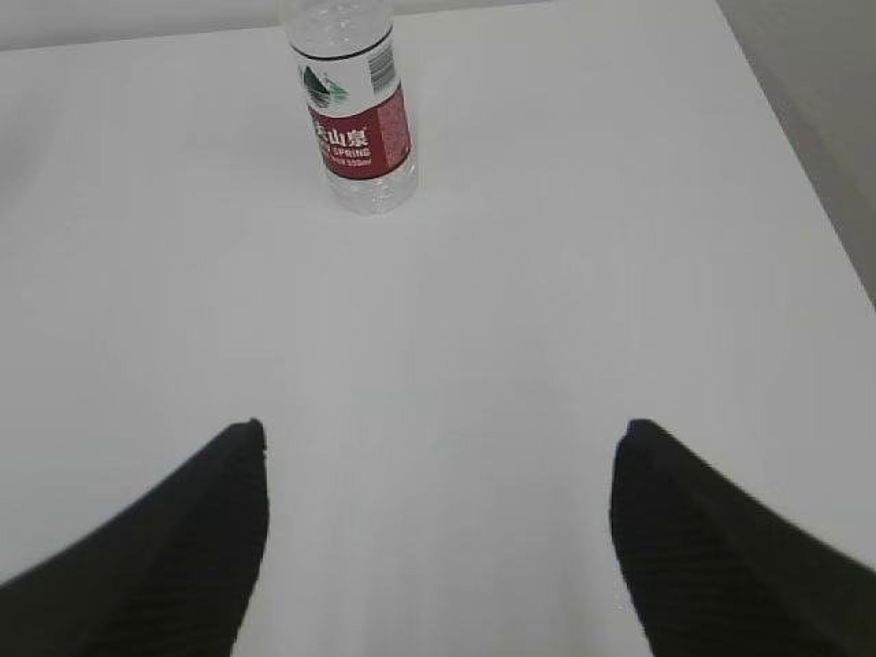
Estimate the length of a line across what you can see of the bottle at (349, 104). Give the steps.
Physical span ≈ 5.7 cm
Opposite edges: (309, 111), (404, 95)
Span in the image = √((404 − 309)² + (111 − 95)²) = 96 px
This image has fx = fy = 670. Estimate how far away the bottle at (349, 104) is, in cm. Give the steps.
Distance from the camera = focal length × physical span / span in the image = 670 × 5.7 / 96 = 39.8 cm
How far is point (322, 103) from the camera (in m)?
0.379
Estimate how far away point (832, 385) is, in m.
0.350
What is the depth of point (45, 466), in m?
0.347
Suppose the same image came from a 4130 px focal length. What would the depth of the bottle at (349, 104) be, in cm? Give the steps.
Distance from the camera = focal length × physical span / span in the image = 4130 × 5.7 / 96 = 245.2 cm
